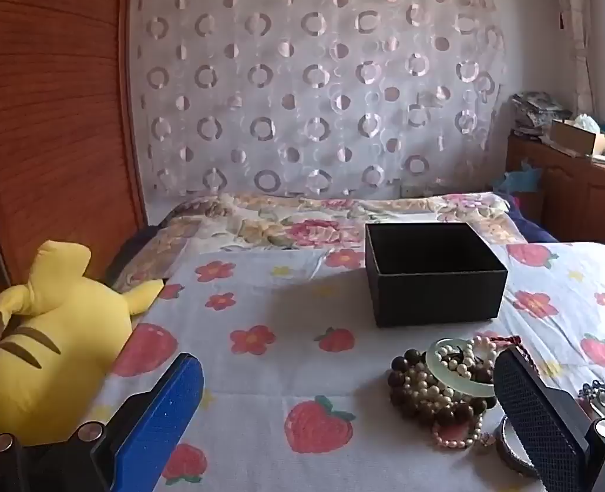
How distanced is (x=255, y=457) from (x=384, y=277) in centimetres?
18.4

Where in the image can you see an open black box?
(435, 273)

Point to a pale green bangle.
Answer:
[453,367]

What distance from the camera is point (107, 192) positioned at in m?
1.06

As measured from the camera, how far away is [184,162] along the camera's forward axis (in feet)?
7.05

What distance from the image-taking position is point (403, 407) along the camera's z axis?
0.778ft

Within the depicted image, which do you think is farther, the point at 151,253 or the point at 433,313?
the point at 151,253

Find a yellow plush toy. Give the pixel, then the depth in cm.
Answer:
(50, 341), 47.4 cm

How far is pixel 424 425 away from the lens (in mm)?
224

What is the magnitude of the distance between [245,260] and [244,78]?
1792 millimetres

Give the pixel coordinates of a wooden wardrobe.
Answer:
(27, 88)

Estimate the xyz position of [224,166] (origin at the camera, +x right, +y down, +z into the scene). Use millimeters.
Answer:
(-487, -490, 2167)

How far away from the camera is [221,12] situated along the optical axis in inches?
69.97

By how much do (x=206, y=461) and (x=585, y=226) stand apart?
74.23 inches

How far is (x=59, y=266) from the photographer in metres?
0.52

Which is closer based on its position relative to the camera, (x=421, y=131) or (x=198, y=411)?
(x=198, y=411)

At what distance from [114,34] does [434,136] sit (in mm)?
1840

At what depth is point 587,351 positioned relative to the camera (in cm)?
25.6

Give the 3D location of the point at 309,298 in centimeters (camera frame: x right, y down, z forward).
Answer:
(0.8, 5.7, 38.9)

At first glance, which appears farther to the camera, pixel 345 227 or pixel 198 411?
pixel 345 227

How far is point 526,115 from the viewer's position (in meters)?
1.86
